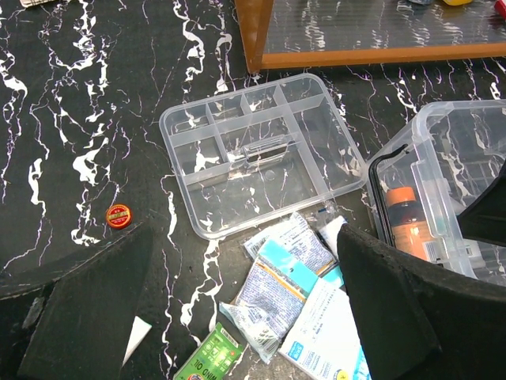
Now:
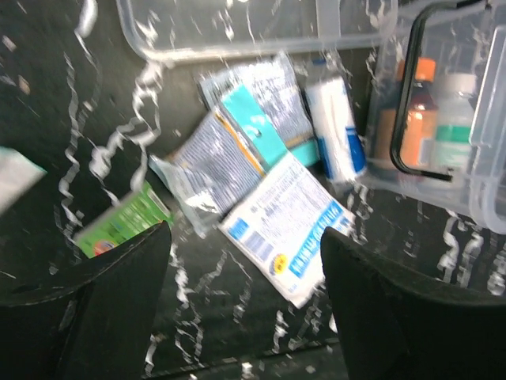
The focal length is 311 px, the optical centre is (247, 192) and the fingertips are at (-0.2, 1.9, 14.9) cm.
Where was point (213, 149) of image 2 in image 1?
[261, 287]
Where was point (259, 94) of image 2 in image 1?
[285, 242]
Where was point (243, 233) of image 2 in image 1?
[301, 353]
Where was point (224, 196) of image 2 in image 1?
[278, 323]
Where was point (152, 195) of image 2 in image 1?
[224, 332]
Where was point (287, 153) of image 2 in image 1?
[318, 279]
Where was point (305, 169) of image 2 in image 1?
[337, 289]
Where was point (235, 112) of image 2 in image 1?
[270, 258]
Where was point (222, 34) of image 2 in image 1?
[252, 211]
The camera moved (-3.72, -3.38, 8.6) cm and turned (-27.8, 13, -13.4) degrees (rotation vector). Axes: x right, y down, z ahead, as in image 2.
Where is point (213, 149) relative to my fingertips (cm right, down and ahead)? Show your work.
Same point in image 1: (261, 287)
Lens distortion: small
Without the rotation = (261, 287) rotated by (27.8, -13, 13.4) degrees = (185, 126)
Shift in x = 185 − 213 = -28 px
Pixels from centre = 185 − 247 = -62 px
Depth = (focal length × move right − pixels from centre × move ahead) ÷ shift = (311 × (-3.72) − (-62) × 8.6) ÷ (-28) = (-1156.92 − (-533.2)) ÷ (-28) = -623.72 ÷ (-28) = 22.3 cm
Right of the camera = (x − centre x) × depth ÷ focal length = (213 − 247) × 22.3 ÷ 311 = -2.4 cm
Down from the camera = (y − centre y) × depth ÷ focal length = (149 − 192) × 22.3 ÷ 311 = -3.1 cm
Offset = (right, down, depth) − fingertips = (-2.4, -3.1, 22.3) − (-0.2, 1.9, 14.9) = (-2.2, -5.0, 7.4) cm
If I closed now, would that point be between the fingertips? no
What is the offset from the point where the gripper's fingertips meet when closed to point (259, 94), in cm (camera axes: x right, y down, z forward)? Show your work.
Same point in image 1: (285, 242)
Lens distortion: small
Without the rotation = (285, 242) rotated by (27.8, -13, 13.4) degrees = (219, 87)
Shift in x = 219 − 259 = -40 px
Pixels from centre = 219 − 247 = -28 px
Depth = (focal length × move right − pixels from centre × move ahead) ÷ shift = (311 × (-3.72) − (-28) × 8.6) ÷ (-40) = (-1156.92 − (-240.8)) ÷ (-40) = -916.12 ÷ (-40) = 22.9 cm
Right of the camera = (x − centre x) × depth ÷ focal length = (259 − 247) × 22.9 ÷ 311 = 0.9 cm
Down from the camera = (y − centre y) × depth ÷ focal length = (94 − 192) × 22.9 ÷ 311 = -7.2 cm
Offset = (right, down, depth) − fingertips = (0.9, -7.2, 22.9) − (-0.2, 1.9, 14.9) = (1.1, -9.1, 8.0) cm
If I closed now, would that point be between the fingertips? no
